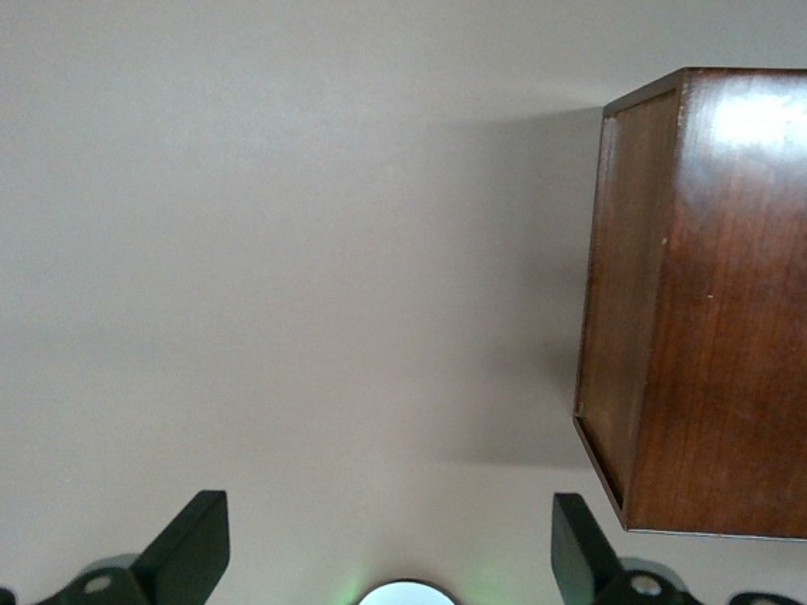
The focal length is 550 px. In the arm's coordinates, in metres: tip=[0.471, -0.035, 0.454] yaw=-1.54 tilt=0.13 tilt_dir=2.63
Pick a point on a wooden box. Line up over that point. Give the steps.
Wooden box: pixel (725, 406)
Spot straight below the gripper: (443, 286)
Gap right in the picture ≈ 0.215 m
Gap up in the picture ≈ -0.060 m
Picture right, in the arm's axes = (cos(yaw), sin(yaw)) = (cos(-1.54), sin(-1.54)) = (0.031, -1.000)
Picture up, in the arm's axes = (-sin(yaw), cos(yaw)) = (1.000, 0.031)
Move = gap right * picture right + gap up * picture up = 0.215 * (0.031, -1.000) + (-0.060) * (1.000, 0.031) = (-0.053, -0.217) m
New position = tip + move = (0.471, -0.035) + (-0.053, -0.217) = (0.418, -0.252) m
Length of the move = sqrt((-0.053)^2 + (-0.217)^2) = 0.223 m
Lined up to begin with (within 0.02 m)? 0.223 >= 0.02, so no
